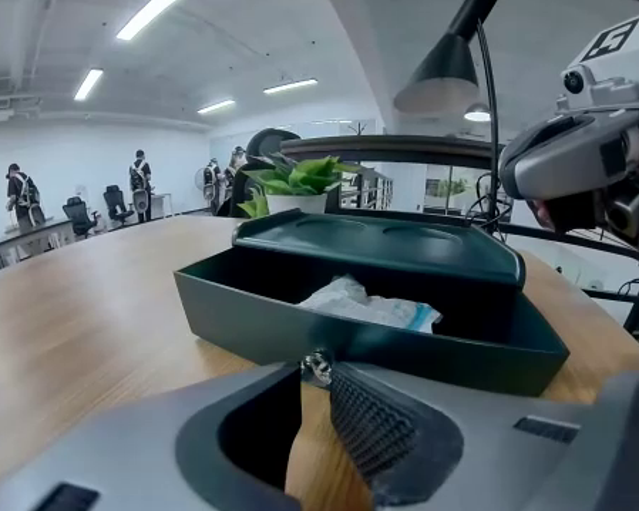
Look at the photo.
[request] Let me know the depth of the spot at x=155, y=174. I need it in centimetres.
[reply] It's 438.9 cm away.
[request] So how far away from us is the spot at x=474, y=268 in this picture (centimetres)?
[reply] I'd say 13.3 cm.
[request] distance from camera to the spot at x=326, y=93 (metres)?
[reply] Approximately 4.311 m.
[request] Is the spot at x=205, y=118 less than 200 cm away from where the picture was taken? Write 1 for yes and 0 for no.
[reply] 0
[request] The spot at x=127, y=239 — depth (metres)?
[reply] Around 0.479 m.
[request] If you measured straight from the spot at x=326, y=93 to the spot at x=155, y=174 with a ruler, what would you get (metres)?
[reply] They're about 4.581 m apart.
